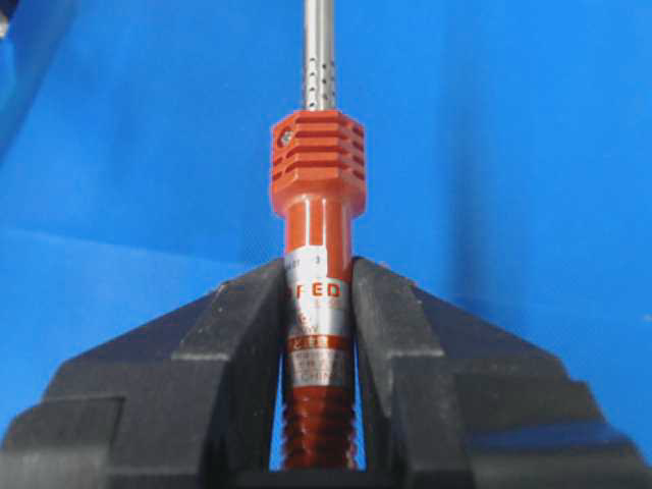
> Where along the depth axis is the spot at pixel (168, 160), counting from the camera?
250mm
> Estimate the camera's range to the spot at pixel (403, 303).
114mm
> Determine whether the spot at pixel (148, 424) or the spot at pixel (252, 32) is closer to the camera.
the spot at pixel (148, 424)
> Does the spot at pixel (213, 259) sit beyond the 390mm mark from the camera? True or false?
false
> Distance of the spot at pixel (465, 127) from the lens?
242mm
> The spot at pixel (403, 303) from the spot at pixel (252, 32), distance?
191mm
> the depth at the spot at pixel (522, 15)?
259mm
